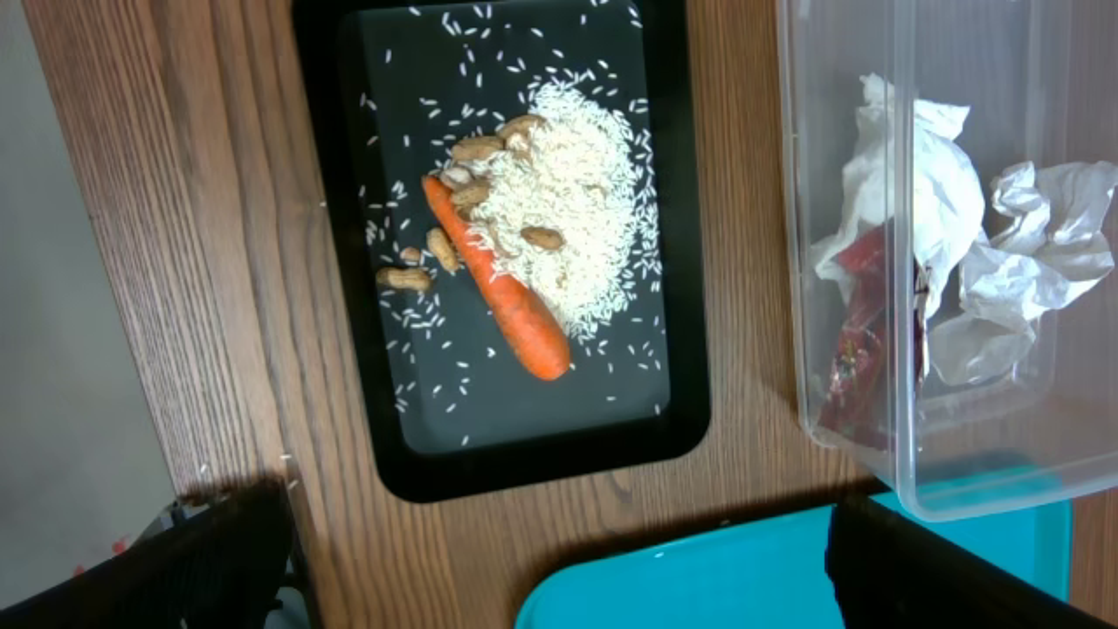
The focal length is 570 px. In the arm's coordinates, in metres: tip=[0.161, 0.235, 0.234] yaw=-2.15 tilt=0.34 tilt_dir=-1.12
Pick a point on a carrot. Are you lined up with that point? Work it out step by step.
Carrot: pixel (533, 334)
Going straight down, the gripper lands at: (484, 308)
Offset right in the image: about 0.026 m
Offset up in the image: about -0.012 m
Image right, in the arm's axes = (cos(yaw), sin(yaw)) = (cos(-2.15), sin(-2.15)) = (-0.547, -0.837)
Image up, in the arm's axes = (-sin(yaw), cos(yaw)) = (0.837, -0.547)
Move = offset right * image right + offset up * image up = 0.026 * (-0.547, -0.837) + (-0.012) * (0.837, -0.547) = (-0.024, -0.015) m
Goal = tip + move = (0.161, 0.235) + (-0.024, -0.015) = (0.137, 0.220) m
Distance to move = sqrt((-0.024)^2 + (-0.015)^2) = 0.028 m
Lined up (within 0.02 m)? 0.028 >= 0.02, so no
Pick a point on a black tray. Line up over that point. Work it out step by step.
Black tray: pixel (619, 416)
Going straight down, the gripper lands at: (484, 308)
Offset right in the image: about 0.083 m
Offset up in the image: about -0.070 m
Image right, in the arm's axes = (cos(yaw), sin(yaw)) = (cos(-2.15), sin(-2.15)) = (-0.547, -0.837)
Image up, in the arm's axes = (-sin(yaw), cos(yaw)) = (0.837, -0.547)
Move = offset right * image right + offset up * image up = 0.083 * (-0.547, -0.837) + (-0.070) * (0.837, -0.547) = (-0.104, -0.031) m
Goal = tip + move = (0.161, 0.235) + (-0.104, -0.031) = (0.057, 0.204) m
Distance to move = sqrt((-0.104)^2 + (-0.031)^2) = 0.109 m
Already lined up (within 0.02 m)? 0.109 >= 0.02, so no
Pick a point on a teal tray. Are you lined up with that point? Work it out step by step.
Teal tray: pixel (731, 577)
Going straight down, the gripper lands at: (484, 308)
Offset right in the image: about 0.166 m
Offset up in the image: about -0.192 m
Image right, in the arm's axes = (cos(yaw), sin(yaw)) = (cos(-2.15), sin(-2.15)) = (-0.547, -0.837)
Image up, in the arm's axes = (-sin(yaw), cos(yaw)) = (0.837, -0.547)
Move = offset right * image right + offset up * image up = 0.166 * (-0.547, -0.837) + (-0.192) * (0.837, -0.547) = (-0.252, -0.034) m
Goal = tip + move = (0.161, 0.235) + (-0.252, -0.034) = (-0.091, 0.201) m
Distance to move = sqrt((-0.252)^2 + (-0.034)^2) = 0.254 m
Lined up (within 0.02 m)? 0.254 >= 0.02, so no
